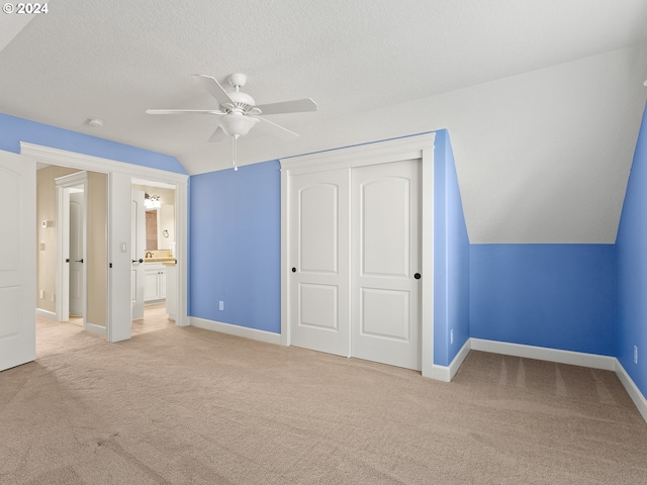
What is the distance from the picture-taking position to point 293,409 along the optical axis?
2654mm

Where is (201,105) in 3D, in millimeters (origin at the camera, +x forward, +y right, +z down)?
(3199, -1099, -1236)

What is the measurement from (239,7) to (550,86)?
2271 mm

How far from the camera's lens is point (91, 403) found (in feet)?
8.93

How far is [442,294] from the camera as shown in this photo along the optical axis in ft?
10.7

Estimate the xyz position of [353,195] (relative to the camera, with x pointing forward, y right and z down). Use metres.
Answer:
(3.83, 0.32, -0.51)

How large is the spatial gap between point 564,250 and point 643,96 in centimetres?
175

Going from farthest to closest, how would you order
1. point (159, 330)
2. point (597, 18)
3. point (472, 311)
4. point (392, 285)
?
point (159, 330) > point (472, 311) > point (392, 285) > point (597, 18)

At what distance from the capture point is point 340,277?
3910 millimetres

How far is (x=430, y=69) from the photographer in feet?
8.54

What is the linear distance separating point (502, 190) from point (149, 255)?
6742 millimetres

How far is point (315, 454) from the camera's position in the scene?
2.09 m

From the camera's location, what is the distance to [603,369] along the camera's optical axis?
3.53 metres

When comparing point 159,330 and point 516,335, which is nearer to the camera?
point 516,335

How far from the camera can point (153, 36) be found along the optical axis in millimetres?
2195

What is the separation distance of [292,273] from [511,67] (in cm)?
294

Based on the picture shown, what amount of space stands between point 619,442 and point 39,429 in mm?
3724

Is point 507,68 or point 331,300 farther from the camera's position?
point 331,300

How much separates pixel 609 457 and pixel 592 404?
793 mm

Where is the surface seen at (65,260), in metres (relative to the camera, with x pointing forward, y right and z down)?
(5.65, -4.12, 0.28)

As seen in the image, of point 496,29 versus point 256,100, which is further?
point 256,100

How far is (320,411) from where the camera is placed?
8.61 feet

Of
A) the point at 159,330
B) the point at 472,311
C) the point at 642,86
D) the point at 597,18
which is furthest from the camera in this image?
the point at 159,330
